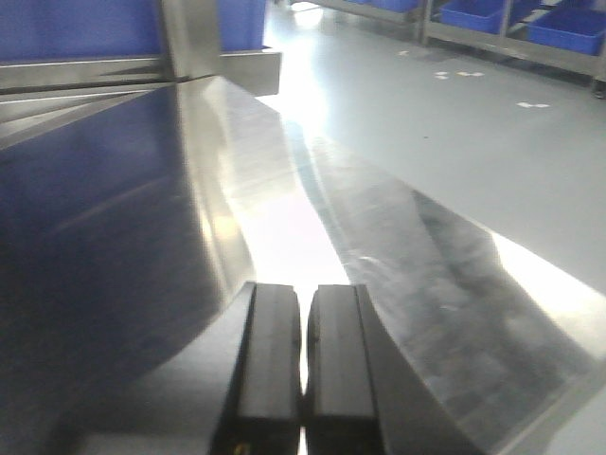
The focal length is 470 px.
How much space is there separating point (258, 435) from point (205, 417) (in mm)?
12

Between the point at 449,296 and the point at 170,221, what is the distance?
0.21 meters

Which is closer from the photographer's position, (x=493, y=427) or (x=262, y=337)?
(x=262, y=337)

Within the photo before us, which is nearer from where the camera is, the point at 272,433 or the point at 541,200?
the point at 272,433

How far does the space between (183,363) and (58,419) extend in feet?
0.64

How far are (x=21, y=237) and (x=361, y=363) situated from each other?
34.8 centimetres

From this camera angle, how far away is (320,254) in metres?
0.33

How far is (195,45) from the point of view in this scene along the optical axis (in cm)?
64.3

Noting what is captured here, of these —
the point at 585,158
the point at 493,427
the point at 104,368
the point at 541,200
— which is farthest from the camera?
the point at 585,158

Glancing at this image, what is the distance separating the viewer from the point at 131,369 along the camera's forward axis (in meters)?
0.25

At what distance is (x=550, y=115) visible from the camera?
2176 mm

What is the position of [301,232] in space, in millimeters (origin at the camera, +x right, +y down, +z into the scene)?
(8, 21, 351)

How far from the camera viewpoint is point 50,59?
63.1 centimetres

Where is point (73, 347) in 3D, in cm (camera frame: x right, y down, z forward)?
(-12.2, 8.0, 26.4)

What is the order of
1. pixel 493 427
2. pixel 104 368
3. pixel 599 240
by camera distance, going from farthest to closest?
pixel 599 240 > pixel 104 368 > pixel 493 427

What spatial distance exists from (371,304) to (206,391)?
44 millimetres

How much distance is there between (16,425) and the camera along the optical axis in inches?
8.87

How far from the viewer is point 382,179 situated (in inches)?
16.12

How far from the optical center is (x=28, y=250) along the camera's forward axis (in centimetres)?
34.1

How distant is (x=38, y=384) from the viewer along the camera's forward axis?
0.24 metres

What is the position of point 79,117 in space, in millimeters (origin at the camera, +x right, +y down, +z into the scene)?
(-265, -110, 589)

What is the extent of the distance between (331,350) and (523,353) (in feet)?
0.67

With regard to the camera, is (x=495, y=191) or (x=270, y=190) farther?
(x=495, y=191)
